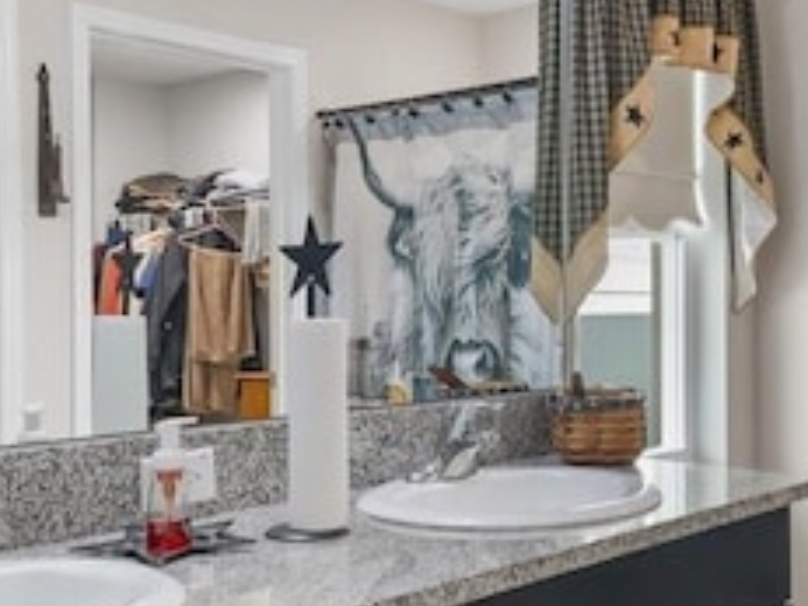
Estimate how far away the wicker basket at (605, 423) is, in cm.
231.1
